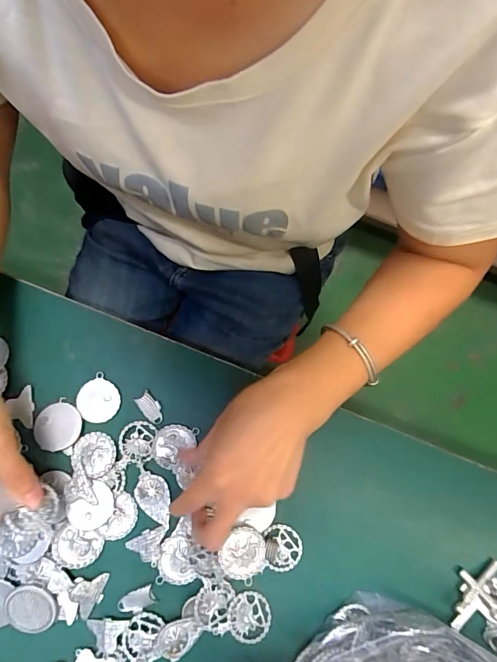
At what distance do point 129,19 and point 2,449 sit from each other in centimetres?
26.4

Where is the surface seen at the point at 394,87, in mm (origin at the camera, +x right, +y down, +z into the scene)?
(70, -117, 194)

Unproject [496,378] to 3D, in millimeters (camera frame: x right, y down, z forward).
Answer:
(678, 130, 1099)

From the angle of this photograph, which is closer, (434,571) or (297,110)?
(297,110)

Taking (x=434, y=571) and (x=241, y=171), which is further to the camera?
(x=434, y=571)

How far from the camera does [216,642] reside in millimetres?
310

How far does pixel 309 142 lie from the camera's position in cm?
23.1

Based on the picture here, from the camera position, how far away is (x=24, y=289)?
361mm

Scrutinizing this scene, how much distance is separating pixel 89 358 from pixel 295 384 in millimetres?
190

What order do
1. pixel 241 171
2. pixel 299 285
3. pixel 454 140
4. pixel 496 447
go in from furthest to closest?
pixel 496 447 → pixel 299 285 → pixel 241 171 → pixel 454 140

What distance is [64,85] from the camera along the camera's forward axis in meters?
0.239

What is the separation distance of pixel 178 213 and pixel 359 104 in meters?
0.150

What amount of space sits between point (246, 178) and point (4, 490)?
0.264 meters

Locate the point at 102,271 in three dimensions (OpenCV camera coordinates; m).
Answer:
(-0.186, -0.075, 0.497)

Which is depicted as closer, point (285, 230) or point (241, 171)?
point (241, 171)

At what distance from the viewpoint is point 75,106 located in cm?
24.8

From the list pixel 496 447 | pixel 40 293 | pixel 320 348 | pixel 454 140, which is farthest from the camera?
pixel 496 447

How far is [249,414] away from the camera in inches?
10.78

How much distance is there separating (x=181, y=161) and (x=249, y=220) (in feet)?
0.203

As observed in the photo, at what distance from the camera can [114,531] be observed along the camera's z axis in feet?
1.037

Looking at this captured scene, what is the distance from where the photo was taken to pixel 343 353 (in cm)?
29.6

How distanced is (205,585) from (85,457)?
0.468 feet

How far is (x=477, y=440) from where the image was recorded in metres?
1.042
